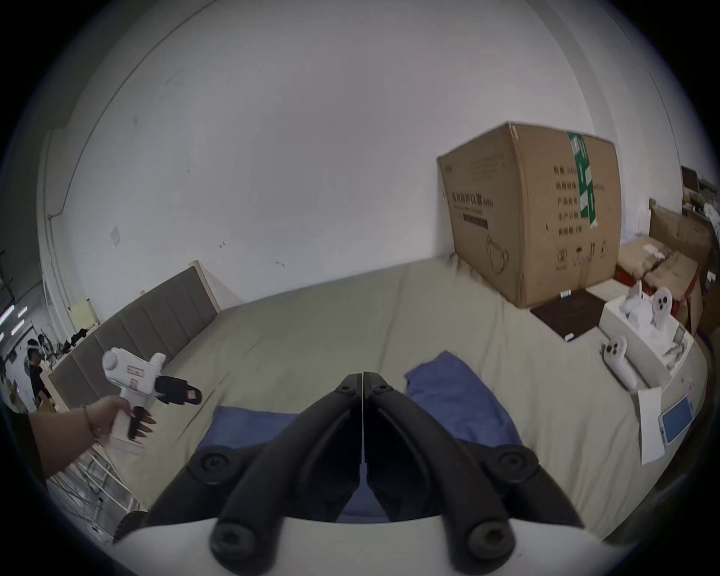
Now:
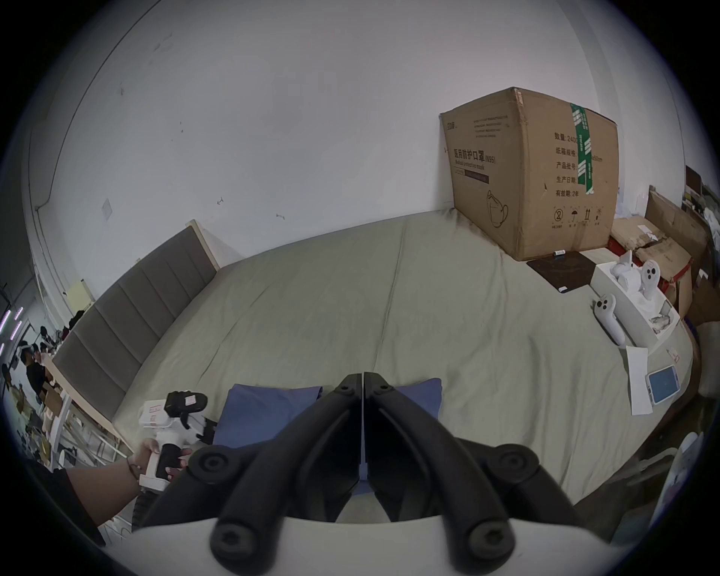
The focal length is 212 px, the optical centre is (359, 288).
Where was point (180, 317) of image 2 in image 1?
[178, 357]
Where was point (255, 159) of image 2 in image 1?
[256, 205]
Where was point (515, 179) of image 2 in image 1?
[515, 223]
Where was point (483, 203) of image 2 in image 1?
[483, 248]
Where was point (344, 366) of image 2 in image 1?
hidden
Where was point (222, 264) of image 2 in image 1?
[223, 307]
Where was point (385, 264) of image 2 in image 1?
[381, 318]
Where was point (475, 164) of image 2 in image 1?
[473, 208]
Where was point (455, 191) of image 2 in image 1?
[455, 236]
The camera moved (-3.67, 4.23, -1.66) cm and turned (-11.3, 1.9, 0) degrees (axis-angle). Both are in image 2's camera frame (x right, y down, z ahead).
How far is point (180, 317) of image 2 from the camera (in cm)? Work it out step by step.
In image 1: (178, 357)
Lens distortion: too large to triangulate
Depth ≈ 81.0 cm
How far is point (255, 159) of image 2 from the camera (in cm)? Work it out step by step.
In image 1: (256, 205)
Lens distortion: too large to triangulate
Depth ≈ 88.9 cm
